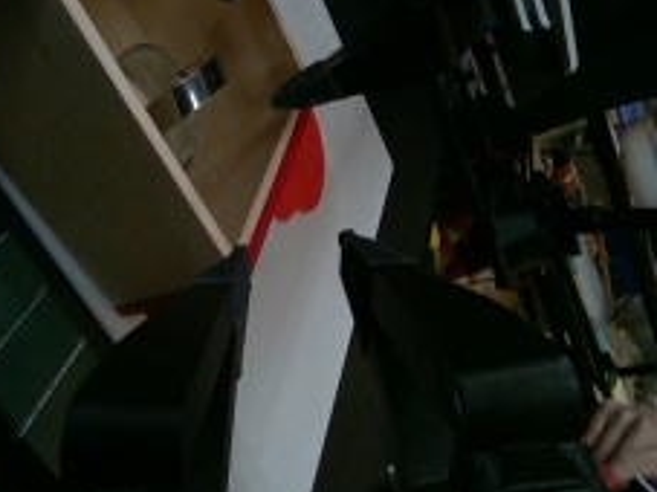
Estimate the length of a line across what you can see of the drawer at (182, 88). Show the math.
Real span ≈ 12.9 cm
Edge pixels: (10, 176), (283, 37)
Apparent span = √((283 − 10)² + (176 − 37)²) = 306 px
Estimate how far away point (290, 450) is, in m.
0.287
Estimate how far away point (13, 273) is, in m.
0.159
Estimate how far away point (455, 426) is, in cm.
7.4
